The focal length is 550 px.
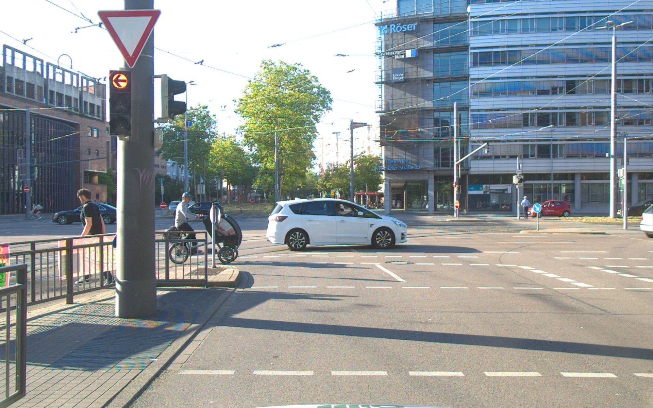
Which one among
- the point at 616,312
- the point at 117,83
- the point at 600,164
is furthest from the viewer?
the point at 600,164

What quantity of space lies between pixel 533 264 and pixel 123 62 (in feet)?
35.9

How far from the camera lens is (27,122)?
2341 inches

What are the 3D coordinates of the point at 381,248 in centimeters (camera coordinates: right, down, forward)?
(163, 151, 1819)

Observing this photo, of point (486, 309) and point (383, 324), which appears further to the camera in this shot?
point (486, 309)

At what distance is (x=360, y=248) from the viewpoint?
1837 cm

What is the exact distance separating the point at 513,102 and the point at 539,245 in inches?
1743

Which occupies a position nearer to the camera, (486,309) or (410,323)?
(410,323)

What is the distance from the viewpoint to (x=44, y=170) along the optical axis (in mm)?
69509

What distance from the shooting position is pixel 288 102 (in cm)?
6435

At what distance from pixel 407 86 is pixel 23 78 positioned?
1929 inches

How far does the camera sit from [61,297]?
30.8 feet

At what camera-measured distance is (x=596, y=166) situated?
5893cm

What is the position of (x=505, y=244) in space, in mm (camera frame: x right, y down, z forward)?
(6212, 1485, 19685)

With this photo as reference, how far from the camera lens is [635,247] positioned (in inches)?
737

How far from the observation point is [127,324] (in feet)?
22.5

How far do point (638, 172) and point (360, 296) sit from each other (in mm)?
60740

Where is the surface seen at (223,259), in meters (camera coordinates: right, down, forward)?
(-2.73, 1.41, 13.91)

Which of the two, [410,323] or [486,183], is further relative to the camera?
[486,183]

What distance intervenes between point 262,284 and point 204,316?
2.90 m

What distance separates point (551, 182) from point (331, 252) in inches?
1902

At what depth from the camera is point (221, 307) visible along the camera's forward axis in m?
8.11

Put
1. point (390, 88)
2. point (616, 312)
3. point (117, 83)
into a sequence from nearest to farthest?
point (117, 83)
point (616, 312)
point (390, 88)
